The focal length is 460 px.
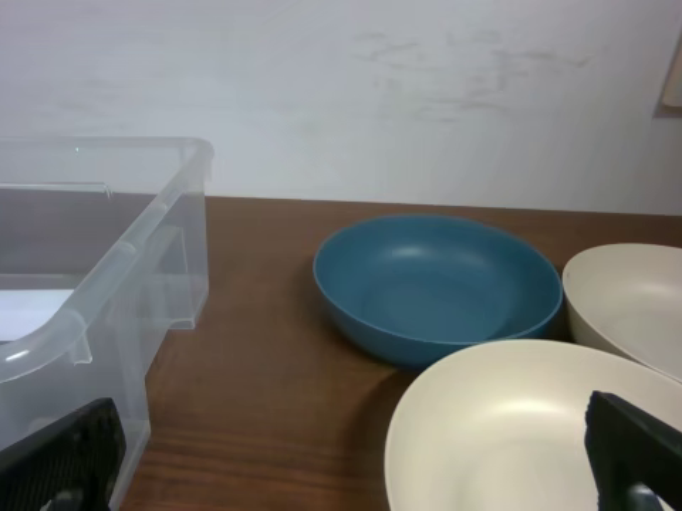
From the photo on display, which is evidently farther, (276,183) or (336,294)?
(276,183)

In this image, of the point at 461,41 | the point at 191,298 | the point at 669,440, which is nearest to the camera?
the point at 669,440

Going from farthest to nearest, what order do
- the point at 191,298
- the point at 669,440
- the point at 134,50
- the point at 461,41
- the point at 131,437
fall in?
the point at 134,50 > the point at 461,41 > the point at 191,298 > the point at 131,437 > the point at 669,440

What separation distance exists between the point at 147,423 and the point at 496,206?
485 millimetres

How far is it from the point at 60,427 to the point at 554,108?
1.918ft

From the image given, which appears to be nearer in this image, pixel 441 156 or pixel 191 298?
pixel 191 298

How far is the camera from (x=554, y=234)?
54.2 centimetres

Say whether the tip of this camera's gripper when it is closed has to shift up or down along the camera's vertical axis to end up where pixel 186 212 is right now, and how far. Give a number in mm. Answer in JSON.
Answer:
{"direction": "up", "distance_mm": 66}

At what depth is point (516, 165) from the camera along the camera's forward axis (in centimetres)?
57.5

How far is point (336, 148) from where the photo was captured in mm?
583

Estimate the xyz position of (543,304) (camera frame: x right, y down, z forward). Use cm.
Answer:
(15.8, 3.8, 35.8)

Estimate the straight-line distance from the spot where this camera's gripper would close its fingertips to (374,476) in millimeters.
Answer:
200

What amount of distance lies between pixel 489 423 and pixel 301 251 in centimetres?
27.3

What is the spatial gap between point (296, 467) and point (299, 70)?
1.431 feet

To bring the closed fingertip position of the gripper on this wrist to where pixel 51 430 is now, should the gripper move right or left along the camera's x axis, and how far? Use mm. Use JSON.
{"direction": "left", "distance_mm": 49}

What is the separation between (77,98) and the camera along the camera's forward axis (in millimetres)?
577

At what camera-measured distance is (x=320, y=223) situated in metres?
0.560

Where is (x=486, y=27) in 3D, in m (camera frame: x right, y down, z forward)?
(0.160, -0.251, 0.502)

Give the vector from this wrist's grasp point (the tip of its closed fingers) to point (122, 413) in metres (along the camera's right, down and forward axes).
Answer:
(-0.118, 0.051, 0.153)

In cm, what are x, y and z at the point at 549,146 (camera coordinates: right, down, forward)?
(25.5, -13.3, 56.0)

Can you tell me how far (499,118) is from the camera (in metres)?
0.548

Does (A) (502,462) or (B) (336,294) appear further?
(B) (336,294)

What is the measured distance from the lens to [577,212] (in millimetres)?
599

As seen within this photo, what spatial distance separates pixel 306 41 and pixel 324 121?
92mm

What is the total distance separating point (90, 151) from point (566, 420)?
15.86 inches

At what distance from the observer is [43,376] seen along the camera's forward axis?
18.6 cm

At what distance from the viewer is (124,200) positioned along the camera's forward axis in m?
0.389
